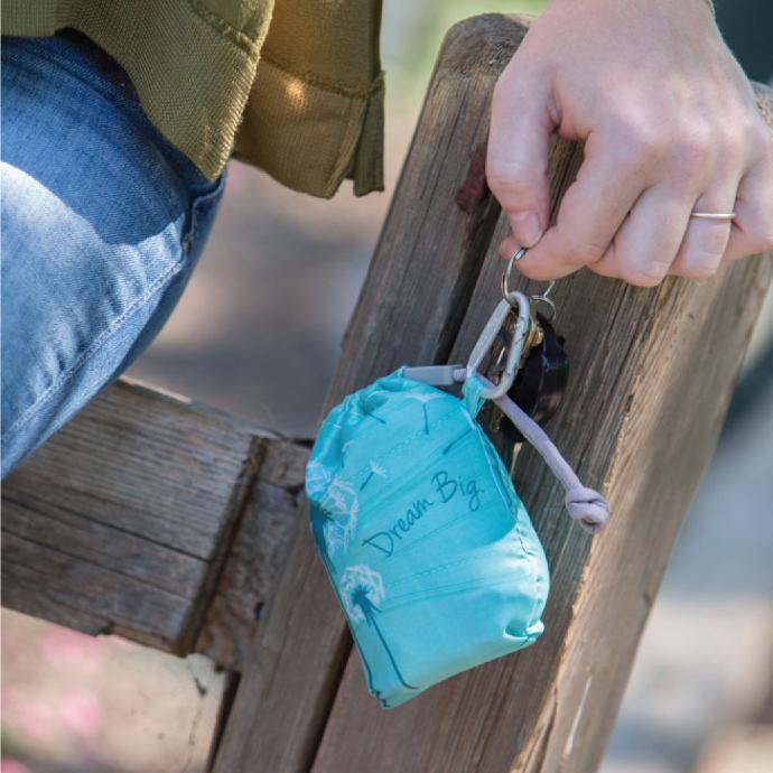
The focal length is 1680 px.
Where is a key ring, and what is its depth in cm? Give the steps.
Location: (537, 297)
Endpoints: (508, 261), (555, 318)
Size in the image = sqrt((555 - 508)^2 + (318 - 261)^2) = 74 px
Physical size ≈ 2.8 cm
Depth = focal length * physical size / size in the image = 1680 * 2.8 / 74 = 63.6 cm
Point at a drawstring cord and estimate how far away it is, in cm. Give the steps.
Location: (558, 465)
Endpoints: (465, 368), (605, 525)
Size in the image = sqrt((605 - 465)^2 + (525 - 368)^2) = 210 px
Physical size ≈ 7.9 cm
Depth = focal length * physical size / size in the image = 1680 * 7.9 / 210 = 63.2 cm
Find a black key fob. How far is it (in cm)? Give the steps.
Location: (539, 381)
Endpoints: (517, 441), (555, 332)
Size in the image = sqrt((555 - 517)^2 + (441 - 332)^2) = 115 px
Physical size ≈ 4.5 cm
Depth = focal length * physical size / size in the image = 1680 * 4.5 / 115 = 65.7 cm
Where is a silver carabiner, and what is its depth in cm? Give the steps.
Location: (514, 345)
Endpoints: (486, 398), (519, 291)
Size in the image = sqrt((519 - 486)^2 + (398 - 291)^2) = 112 px
Physical size ≈ 4.3 cm
Depth = focal length * physical size / size in the image = 1680 * 4.3 / 112 = 64.5 cm
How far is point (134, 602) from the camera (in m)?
0.765
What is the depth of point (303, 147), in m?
0.727
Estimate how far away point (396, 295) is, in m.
0.725
